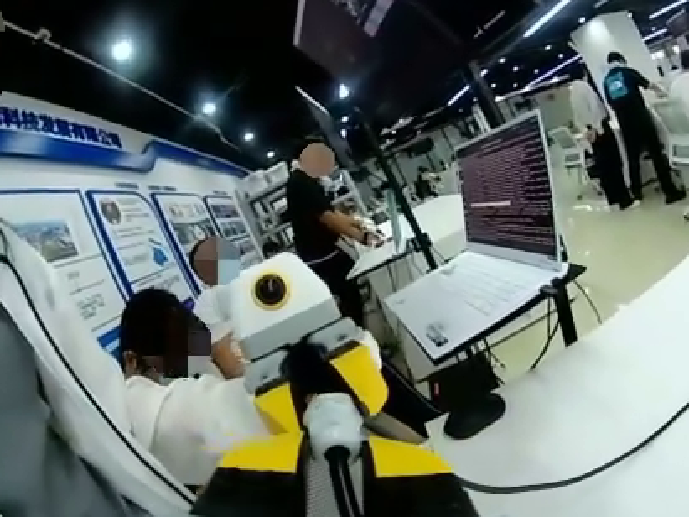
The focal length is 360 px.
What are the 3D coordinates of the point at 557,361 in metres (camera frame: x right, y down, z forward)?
(0.363, 0.169, 0.505)

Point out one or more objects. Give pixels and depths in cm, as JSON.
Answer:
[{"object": "blue wall banner", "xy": [61, 126], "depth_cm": 167.2}]

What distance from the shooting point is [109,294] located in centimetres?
158.6

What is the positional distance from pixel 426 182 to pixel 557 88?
2862 mm

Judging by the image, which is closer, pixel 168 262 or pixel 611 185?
pixel 168 262

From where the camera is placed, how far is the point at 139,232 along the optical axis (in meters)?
2.136

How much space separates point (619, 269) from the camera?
1961 mm

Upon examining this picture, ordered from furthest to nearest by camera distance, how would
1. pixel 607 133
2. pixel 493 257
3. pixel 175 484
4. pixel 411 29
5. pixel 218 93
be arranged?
pixel 218 93 → pixel 607 133 → pixel 493 257 → pixel 411 29 → pixel 175 484

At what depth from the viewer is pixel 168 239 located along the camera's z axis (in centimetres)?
247.2

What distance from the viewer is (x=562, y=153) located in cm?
402.3

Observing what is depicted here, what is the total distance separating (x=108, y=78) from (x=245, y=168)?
3.062m

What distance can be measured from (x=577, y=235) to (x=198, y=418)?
3557 mm

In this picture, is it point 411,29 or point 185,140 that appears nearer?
point 411,29

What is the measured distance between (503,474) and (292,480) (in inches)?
16.18

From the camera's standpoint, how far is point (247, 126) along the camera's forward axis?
15.087 ft

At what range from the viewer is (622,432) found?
0.977 ft

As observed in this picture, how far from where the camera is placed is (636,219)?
247.9 centimetres

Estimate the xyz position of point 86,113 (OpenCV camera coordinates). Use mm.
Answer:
(-1964, -1152, 2016)
